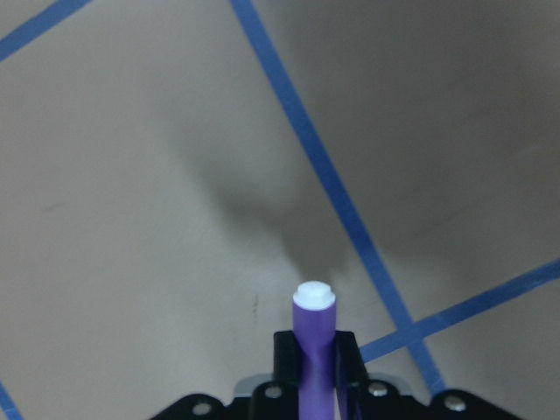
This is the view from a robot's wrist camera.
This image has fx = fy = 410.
farther from camera (the surface at column 155, row 318 vs the surface at column 462, row 64)	The surface at column 155, row 318
the surface at column 152, row 353 depth (from camera)	24 cm
depth of the surface at column 136, row 170	22 cm
